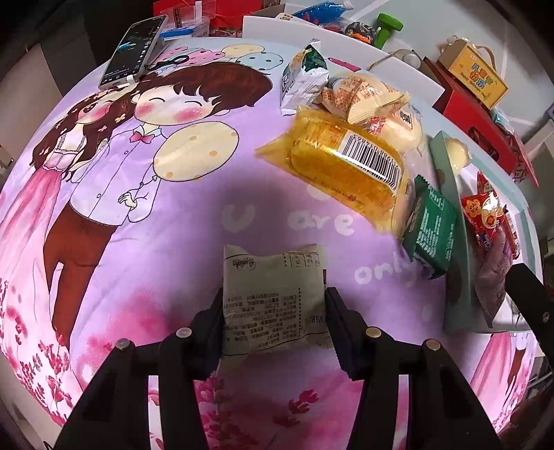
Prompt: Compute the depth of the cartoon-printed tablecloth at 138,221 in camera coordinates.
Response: Measured from the camera, the cartoon-printed tablecloth at 138,221 is 5.0 inches away.

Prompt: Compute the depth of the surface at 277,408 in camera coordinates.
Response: Measured from the camera, the surface at 277,408 is 4.0 inches away.

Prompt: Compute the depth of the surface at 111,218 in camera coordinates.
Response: Measured from the camera, the surface at 111,218 is 4.9 inches away.

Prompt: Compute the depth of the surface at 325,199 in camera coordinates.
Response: Measured from the camera, the surface at 325,199 is 5.9 inches away.

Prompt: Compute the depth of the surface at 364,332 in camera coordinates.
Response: Measured from the camera, the surface at 364,332 is 2.9 inches away.

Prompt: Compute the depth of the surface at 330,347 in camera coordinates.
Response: Measured from the camera, the surface at 330,347 is 4.6 inches away.

